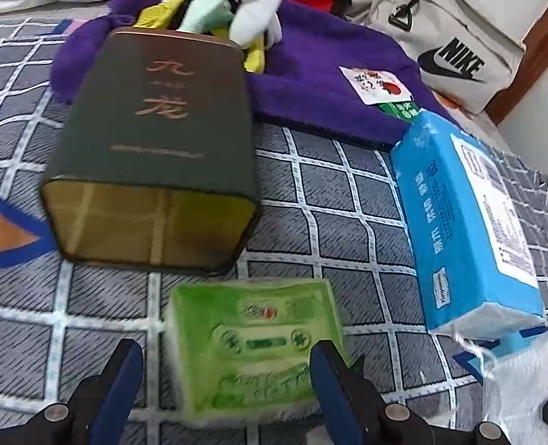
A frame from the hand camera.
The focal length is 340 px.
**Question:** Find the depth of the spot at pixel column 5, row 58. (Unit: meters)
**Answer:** 0.191 m.

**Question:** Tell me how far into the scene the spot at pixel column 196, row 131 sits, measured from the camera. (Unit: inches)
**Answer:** 4.7 in.

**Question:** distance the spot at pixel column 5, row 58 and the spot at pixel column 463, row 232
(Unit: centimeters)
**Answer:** 36.1 cm.

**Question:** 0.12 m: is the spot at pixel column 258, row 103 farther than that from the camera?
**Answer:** Yes.

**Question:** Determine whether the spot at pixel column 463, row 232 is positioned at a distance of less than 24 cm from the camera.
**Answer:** Yes.

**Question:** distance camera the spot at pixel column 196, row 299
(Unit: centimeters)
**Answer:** 12.5 cm.

